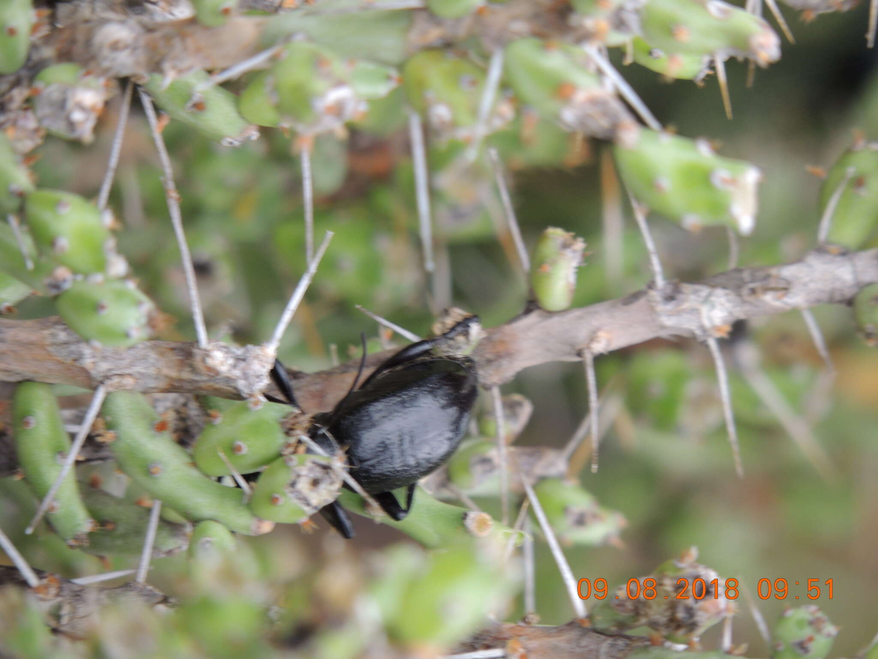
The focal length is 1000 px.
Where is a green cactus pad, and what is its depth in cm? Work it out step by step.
Location: (170, 467)
Edges: (103, 407), (258, 533)
Size in pixels = sqrt((258 - 103)^2 + (533 - 407)^2) = 200 px
Real size ≈ 2.3 cm
Depth = focal length * real size / size in pixels = 1000 * 2.3 / 200 = 11.5 cm
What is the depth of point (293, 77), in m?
0.108
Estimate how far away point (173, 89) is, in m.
0.117
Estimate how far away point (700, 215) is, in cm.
10.9
